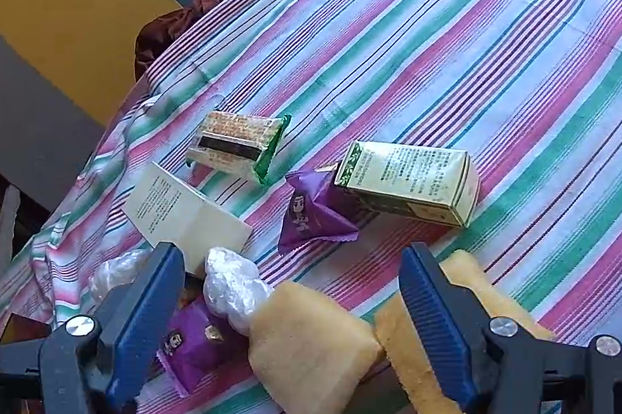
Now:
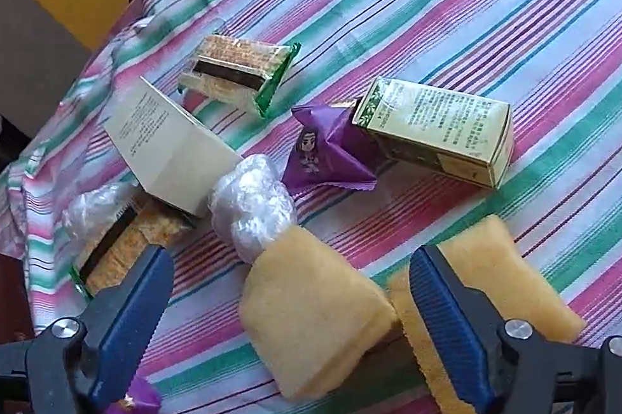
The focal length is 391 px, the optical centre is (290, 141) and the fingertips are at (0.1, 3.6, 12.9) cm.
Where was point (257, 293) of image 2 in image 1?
[263, 340]
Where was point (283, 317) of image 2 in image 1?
[287, 357]
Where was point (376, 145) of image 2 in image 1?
[357, 200]
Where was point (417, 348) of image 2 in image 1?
[401, 370]
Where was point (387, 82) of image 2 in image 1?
[362, 145]
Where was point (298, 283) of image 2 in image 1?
[298, 327]
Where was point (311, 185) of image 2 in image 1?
[304, 242]
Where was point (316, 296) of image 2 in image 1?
[314, 336]
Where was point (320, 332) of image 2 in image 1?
[320, 366]
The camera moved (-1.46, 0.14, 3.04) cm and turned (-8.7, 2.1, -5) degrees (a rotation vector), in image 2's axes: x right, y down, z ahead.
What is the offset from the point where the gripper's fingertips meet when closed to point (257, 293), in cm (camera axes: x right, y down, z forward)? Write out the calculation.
Same point in image 1: (263, 340)
Lens distortion: too large to triangulate
Depth by eye: about 16.1 cm
Right of the camera: about -1.4 cm
Down from the camera: about 6.7 cm
Offset = (right, down, depth) - fingertips = (-1.4, 6.7, 16.1) - (0.1, 3.6, 12.9) = (-1.5, 3.1, 3.2) cm
Between the fingers? no
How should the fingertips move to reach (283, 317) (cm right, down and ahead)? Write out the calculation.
Same point in image 1: (287, 357)
Lens distortion: too large to triangulate
Depth by eye: about 14.6 cm
Right of the camera: about -0.3 cm
Down from the camera: about 7.1 cm
Offset = (right, down, depth) - fingertips = (-0.3, 7.1, 14.6) - (0.1, 3.6, 12.9) = (-0.4, 3.5, 1.7) cm
Between the fingers? no
